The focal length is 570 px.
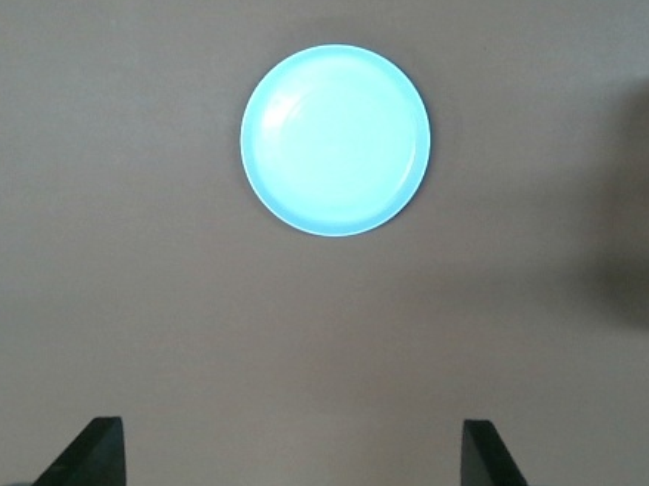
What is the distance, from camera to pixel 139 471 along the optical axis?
66.0cm

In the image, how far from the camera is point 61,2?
22.37 inches

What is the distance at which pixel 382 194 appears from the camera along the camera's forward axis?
0.57 metres

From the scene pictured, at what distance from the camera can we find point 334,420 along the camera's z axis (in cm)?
63.2

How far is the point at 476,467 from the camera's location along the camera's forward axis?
0.14 m

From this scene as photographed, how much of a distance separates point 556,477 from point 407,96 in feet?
1.46

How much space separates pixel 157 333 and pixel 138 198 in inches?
5.82

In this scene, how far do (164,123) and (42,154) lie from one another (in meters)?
0.14

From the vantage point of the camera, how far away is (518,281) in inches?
23.23

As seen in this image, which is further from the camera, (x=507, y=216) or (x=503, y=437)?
(x=503, y=437)

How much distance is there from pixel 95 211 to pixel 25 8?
0.706 feet

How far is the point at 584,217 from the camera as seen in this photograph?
0.57m

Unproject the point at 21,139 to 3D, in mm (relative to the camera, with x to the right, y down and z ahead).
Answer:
(-317, -108, 596)

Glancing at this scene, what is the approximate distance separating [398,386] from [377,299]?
0.328ft

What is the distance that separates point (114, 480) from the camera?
0.485 ft

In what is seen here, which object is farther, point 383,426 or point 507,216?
point 383,426

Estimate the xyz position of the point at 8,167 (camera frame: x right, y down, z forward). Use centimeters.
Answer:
(-33.5, -8.0, 60.3)

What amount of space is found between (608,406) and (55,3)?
2.327 feet

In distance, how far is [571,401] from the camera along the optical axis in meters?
0.61

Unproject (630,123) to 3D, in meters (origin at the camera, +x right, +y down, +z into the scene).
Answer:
(0.299, -0.117, 0.554)

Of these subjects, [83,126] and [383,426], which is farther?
[383,426]
